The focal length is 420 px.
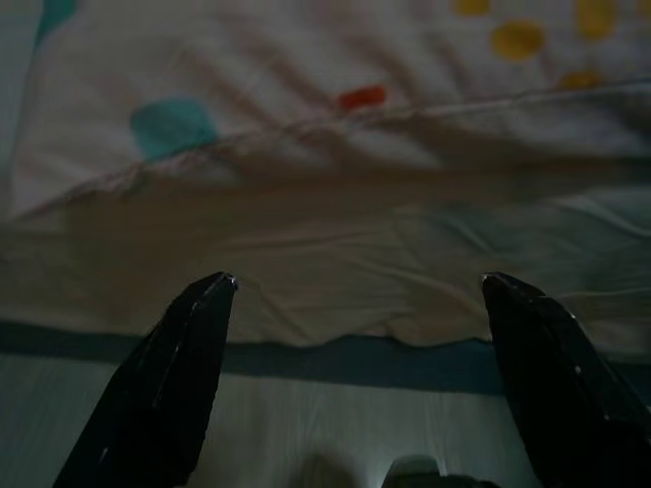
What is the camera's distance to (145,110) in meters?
0.178

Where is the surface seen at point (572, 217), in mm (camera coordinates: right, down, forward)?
(141, -14, 239)

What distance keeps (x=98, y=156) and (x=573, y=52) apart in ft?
0.683

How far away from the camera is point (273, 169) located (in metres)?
0.206

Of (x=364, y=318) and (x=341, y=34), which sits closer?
(x=341, y=34)

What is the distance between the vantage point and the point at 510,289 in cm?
9.7

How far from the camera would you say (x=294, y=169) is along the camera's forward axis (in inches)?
8.14

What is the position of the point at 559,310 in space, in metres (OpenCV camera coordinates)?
(0.046, 0.014, 0.083)

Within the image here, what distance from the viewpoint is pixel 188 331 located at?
0.080 m

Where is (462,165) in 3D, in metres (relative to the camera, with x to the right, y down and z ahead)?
(0.066, -0.038, 0.206)

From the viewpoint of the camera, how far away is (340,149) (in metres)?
0.196

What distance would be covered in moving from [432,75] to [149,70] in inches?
4.52

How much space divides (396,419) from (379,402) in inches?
1.15

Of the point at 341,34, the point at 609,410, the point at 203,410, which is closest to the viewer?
the point at 609,410

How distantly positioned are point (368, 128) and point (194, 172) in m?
0.088

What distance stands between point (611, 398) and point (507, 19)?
14.1 cm

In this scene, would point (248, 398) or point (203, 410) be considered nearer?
point (203, 410)

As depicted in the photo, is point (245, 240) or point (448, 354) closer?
point (245, 240)

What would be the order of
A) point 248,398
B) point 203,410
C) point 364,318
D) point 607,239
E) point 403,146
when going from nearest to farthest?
point 203,410
point 403,146
point 607,239
point 364,318
point 248,398

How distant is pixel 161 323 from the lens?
8.1 cm

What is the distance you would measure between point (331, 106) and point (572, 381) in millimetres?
138

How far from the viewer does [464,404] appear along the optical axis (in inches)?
21.40

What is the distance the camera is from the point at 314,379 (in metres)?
0.555
